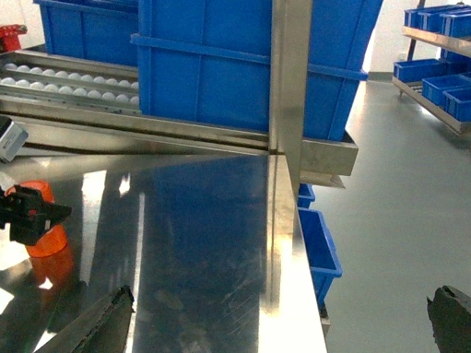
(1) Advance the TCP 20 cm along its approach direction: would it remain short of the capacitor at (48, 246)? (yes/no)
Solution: Yes
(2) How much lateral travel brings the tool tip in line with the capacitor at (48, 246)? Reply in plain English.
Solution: To line the gripper up with the capacitor at (48, 246), it needs to move 25.5 cm left.
